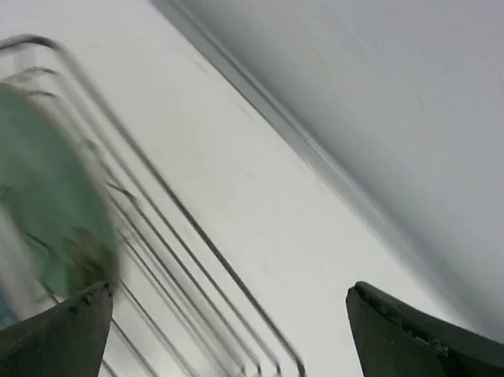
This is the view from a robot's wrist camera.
[request] How far from the tips of my gripper is the mint green plate at (26,159)? Reply in plain English.
[reply] Estimated at 22.8 cm.
